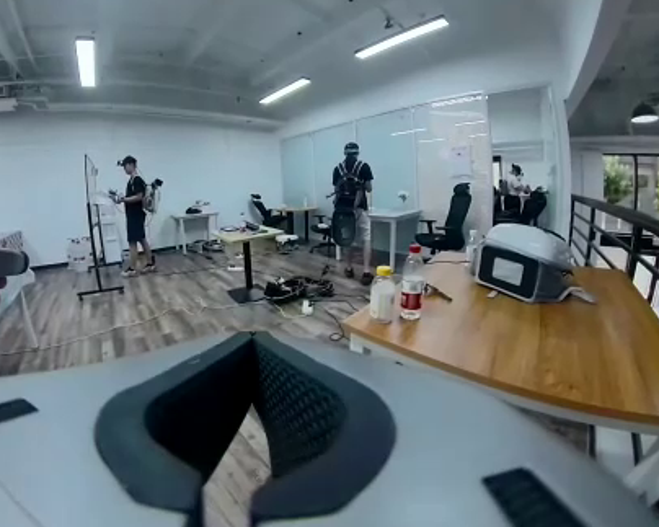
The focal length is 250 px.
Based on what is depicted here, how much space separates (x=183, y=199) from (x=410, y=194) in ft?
14.083

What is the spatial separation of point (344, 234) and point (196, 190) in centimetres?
336.6

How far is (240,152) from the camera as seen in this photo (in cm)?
501.5

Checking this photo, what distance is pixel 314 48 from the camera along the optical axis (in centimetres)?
312.6

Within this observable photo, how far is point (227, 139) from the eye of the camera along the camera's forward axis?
471.6 centimetres

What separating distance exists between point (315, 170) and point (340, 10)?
312.5cm

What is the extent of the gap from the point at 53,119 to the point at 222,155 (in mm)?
3608

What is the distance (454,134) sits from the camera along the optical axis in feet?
10.970

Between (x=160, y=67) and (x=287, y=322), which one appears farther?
(x=160, y=67)

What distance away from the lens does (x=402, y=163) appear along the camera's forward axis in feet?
12.954

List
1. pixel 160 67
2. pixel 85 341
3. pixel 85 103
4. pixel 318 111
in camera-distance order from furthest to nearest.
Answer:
1. pixel 318 111
2. pixel 160 67
3. pixel 85 103
4. pixel 85 341

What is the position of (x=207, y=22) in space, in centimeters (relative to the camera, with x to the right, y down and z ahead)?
(-155.7, -349.1, 219.3)

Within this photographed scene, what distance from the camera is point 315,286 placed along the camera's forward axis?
109.36 inches

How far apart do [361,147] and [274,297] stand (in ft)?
10.801

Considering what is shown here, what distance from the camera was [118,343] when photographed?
1559mm

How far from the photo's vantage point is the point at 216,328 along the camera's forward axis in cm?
203.2

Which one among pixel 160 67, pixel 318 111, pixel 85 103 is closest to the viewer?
pixel 85 103

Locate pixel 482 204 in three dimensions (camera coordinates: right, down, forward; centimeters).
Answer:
(223.2, -74.5, 342.3)

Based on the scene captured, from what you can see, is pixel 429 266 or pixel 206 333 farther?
pixel 206 333

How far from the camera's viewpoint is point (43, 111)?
1.858 m

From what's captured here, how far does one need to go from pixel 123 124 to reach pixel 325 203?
447.6 centimetres

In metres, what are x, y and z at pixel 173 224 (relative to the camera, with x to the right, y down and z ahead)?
(-3.091, -0.702, 4.226)

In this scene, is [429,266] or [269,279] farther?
[269,279]
